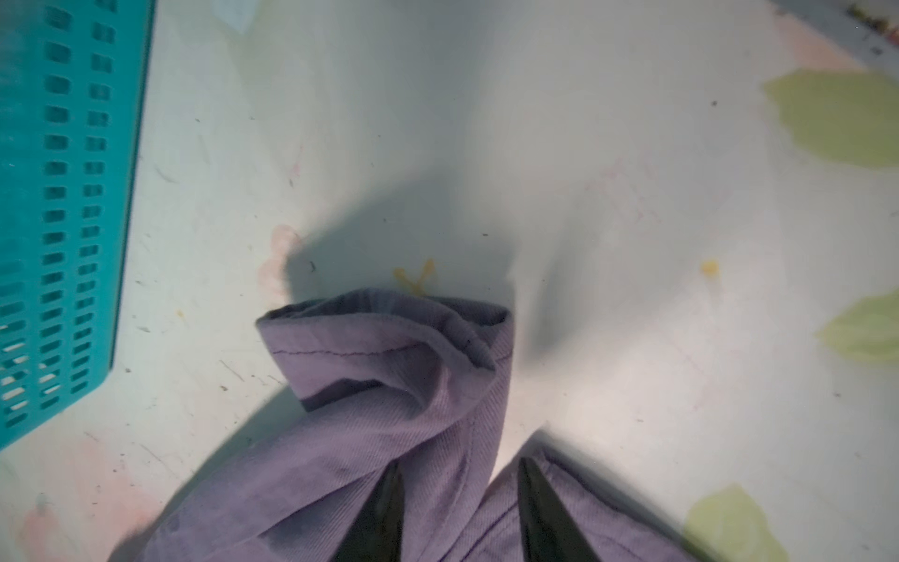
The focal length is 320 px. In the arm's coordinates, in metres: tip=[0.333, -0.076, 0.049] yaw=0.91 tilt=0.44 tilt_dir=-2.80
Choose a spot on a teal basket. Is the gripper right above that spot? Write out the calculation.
Teal basket: pixel (92, 43)
Where the gripper would land: (479, 412)
Offset right in the image ≈ -0.152 m
Offset up in the image ≈ 0.129 m
Image right, in the arm's axes = (cos(yaw), sin(yaw)) = (cos(0.91), sin(0.91)) = (0.614, 0.790)
Image up, in the arm's axes = (-sin(yaw), cos(yaw)) = (-0.790, 0.614)
Move = offset right × image right + offset up × image up = -0.152 × (0.614, 0.790) + 0.129 × (-0.790, 0.614) = (-0.195, -0.041) m
New position = tip + move = (0.333, -0.076) + (-0.195, -0.041) = (0.138, -0.117) m
Length of the move = √((-0.195)² + (-0.041)²) = 0.199 m
Lined up (within 0.02 m)? 0.199 ≥ 0.02, so no
